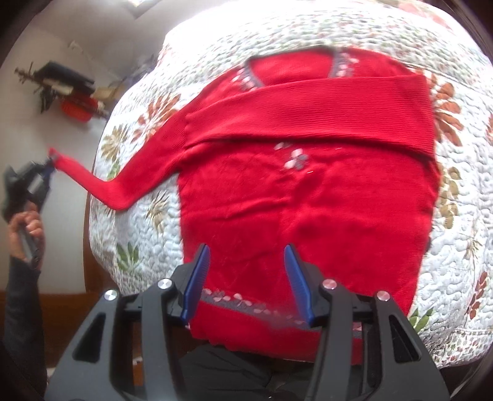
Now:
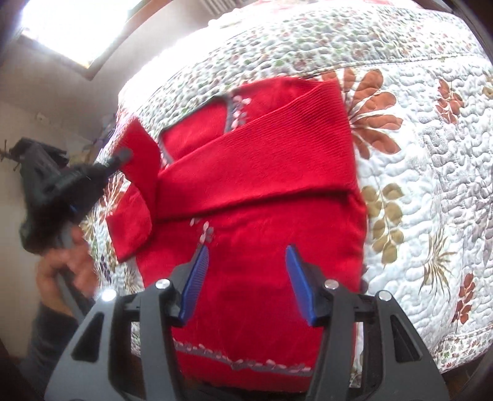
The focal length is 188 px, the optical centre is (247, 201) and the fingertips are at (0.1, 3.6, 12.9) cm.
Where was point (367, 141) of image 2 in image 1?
[441, 129]
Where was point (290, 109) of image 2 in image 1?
[392, 81]
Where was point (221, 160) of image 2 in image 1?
[324, 98]
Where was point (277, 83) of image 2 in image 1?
[382, 58]
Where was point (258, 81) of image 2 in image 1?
[365, 49]
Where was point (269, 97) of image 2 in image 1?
[374, 65]
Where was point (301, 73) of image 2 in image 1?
[399, 60]
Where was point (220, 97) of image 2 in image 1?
[327, 47]
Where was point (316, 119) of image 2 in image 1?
[412, 97]
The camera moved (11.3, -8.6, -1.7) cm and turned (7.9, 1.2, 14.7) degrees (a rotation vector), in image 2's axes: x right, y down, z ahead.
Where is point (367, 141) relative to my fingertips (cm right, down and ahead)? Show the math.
Match in image 1: (441, 129)
Lens distortion: too large to triangulate
Estimated depth ≈ 19.6 cm
Right of the camera ≈ 15.3 cm
Down from the camera ≈ -7.7 cm
From the fingertips = (right, down, depth) − fingertips = (15.3, -7.7, 19.6) − (0.1, 3.6, 12.9) = (15.2, -11.3, 6.7) cm
Between the fingers? no
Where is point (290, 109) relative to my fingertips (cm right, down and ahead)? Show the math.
Match in image 1: (392, 81)
Lens distortion: too large to triangulate
Estimated depth ≈ 22.8 cm
Right of the camera ≈ 5.7 cm
Down from the camera ≈ -12.5 cm
From the fingertips = (right, down, depth) − fingertips = (5.7, -12.5, 22.8) − (0.1, 3.6, 12.9) = (5.6, -16.1, 9.9) cm
Between the fingers? no
